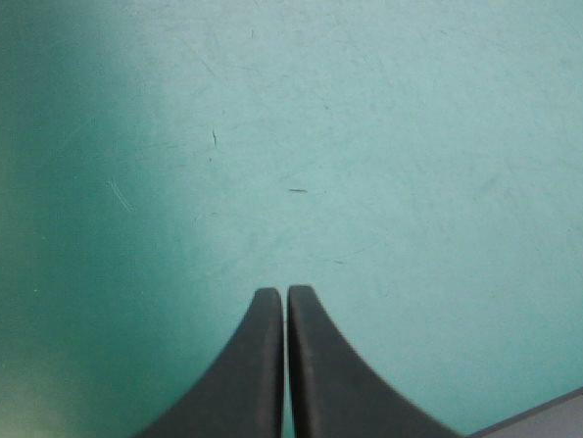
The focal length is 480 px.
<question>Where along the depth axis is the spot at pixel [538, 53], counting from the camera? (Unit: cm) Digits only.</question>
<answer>28.6</answer>
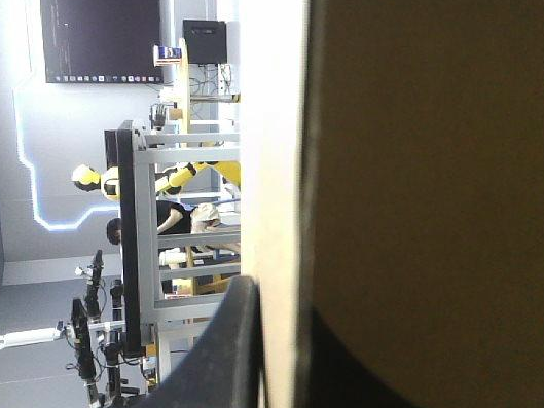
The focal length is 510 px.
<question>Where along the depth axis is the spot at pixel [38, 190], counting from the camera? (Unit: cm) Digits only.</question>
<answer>518.3</answer>
